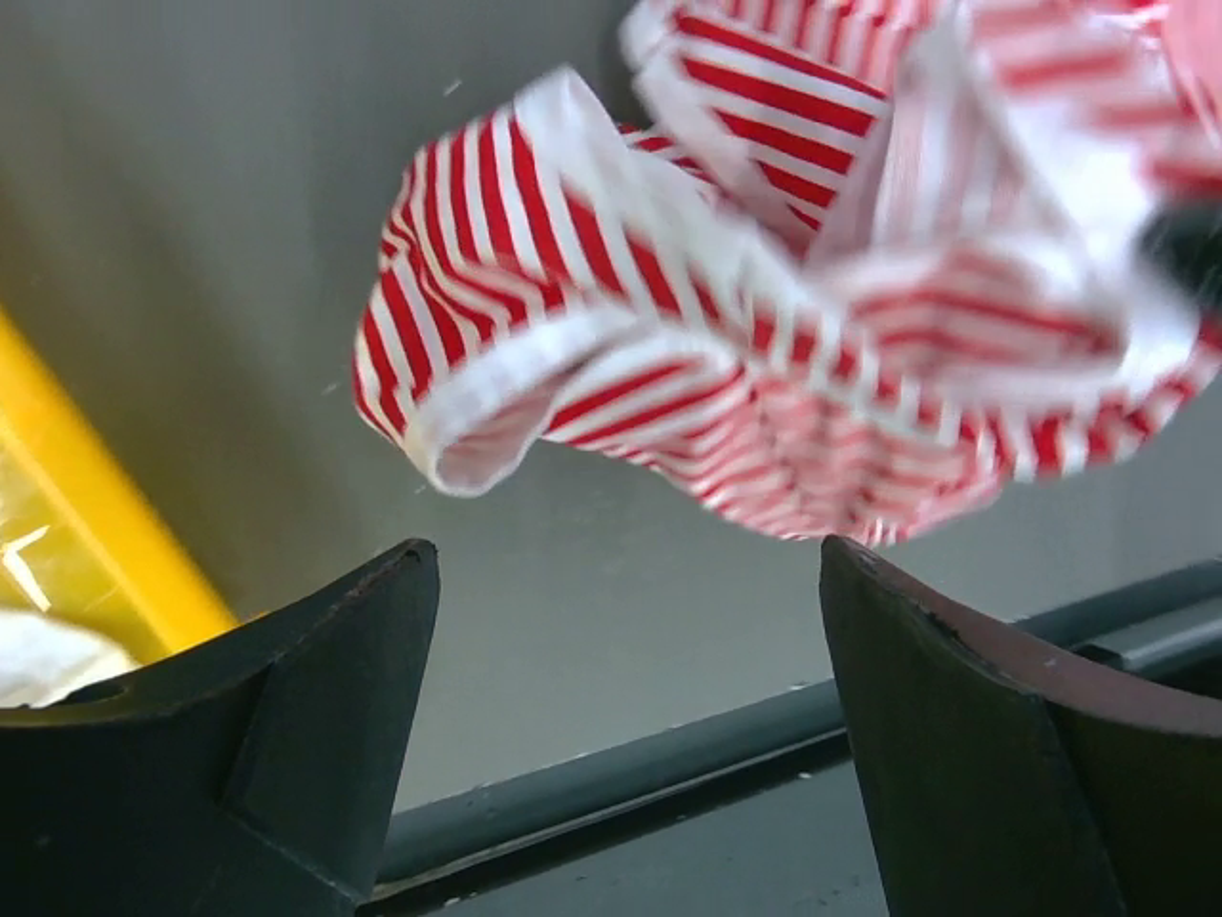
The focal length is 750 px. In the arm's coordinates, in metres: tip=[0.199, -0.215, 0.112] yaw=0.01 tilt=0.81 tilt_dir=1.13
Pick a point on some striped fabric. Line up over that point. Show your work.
Striped fabric: pixel (625, 295)
Where the gripper would land: (497, 474)
Gap right in the image ≈ 0.004 m
Gap up in the image ≈ 0.051 m
Image right, in the arm's axes = (cos(yaw), sin(yaw)) = (cos(0.01), sin(0.01)) = (1.000, 0.010)
Image up, in the arm's axes = (-sin(yaw), cos(yaw)) = (-0.010, 1.000)
Move = gap right × image right + gap up × image up = 0.004 × (1.000, 0.010) + 0.051 × (-0.010, 1.000) = (0.003, 0.051) m
Goal = tip + move = (0.199, -0.215) + (0.003, 0.051) = (0.202, -0.164) m
Length of the move = √(0.003² + 0.051²) = 0.051 m
Lined up before moving (within 0.02 m)? 0.051 ≥ 0.02, so no
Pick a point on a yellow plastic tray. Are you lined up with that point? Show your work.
Yellow plastic tray: pixel (90, 558)
Where the gripper would land: (497, 474)
Gap right in the image ≈ -0.110 m
Gap up in the image ≈ -0.013 m
Image right, in the arm's axes = (cos(yaw), sin(yaw)) = (cos(0.01), sin(0.01)) = (1.000, 0.010)
Image up, in the arm's axes = (-sin(yaw), cos(yaw)) = (-0.010, 1.000)
Move = gap right × image right + gap up × image up = -0.110 × (1.000, 0.010) + (-0.013) × (-0.010, 1.000) = (-0.110, -0.014) m
Goal = tip + move = (0.199, -0.215) + (-0.110, -0.014) = (0.089, -0.229) m
Length of the move = √((-0.110)² + (-0.014)²) = 0.111 m
Lined up (within 0.02 m)? 0.111 ≥ 0.02, so no
